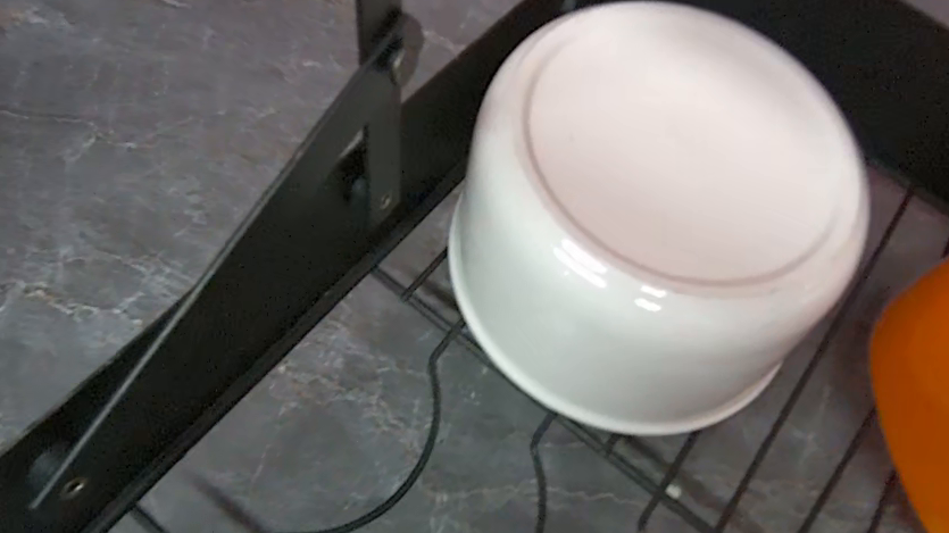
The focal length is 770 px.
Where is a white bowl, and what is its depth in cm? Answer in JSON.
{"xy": [657, 233], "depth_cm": 17.8}
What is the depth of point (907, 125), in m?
0.258
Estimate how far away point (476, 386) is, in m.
0.241
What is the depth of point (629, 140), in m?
0.189
